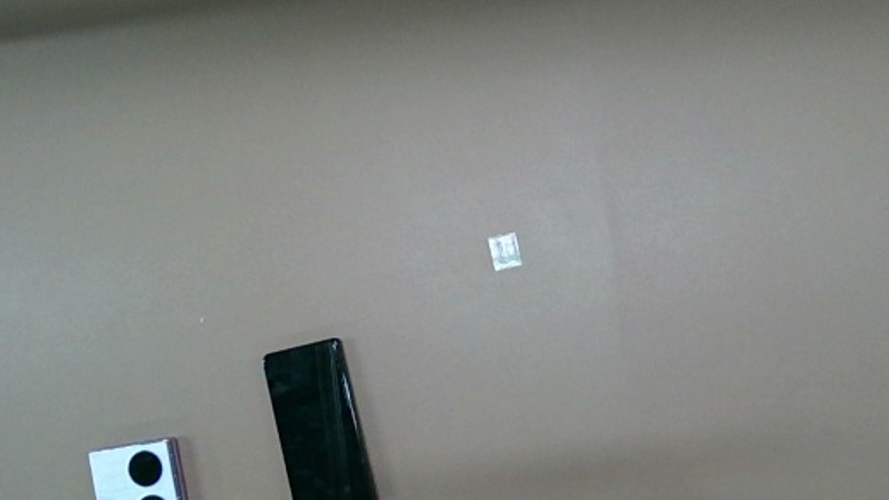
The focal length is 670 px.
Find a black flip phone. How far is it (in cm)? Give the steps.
Pixel: (331, 478)
Opposite edges: (282, 441), (359, 424)
Size in the image = √((359 − 282)² + (441 − 424)²) = 79 px
True size ≈ 7.2 cm
Depth = focal length × true size ÷ size in the image = 670 × 7.2 ÷ 79 = 61.1 cm
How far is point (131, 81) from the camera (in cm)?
59.5
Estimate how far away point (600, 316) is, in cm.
57.7
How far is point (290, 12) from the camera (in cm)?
58.5
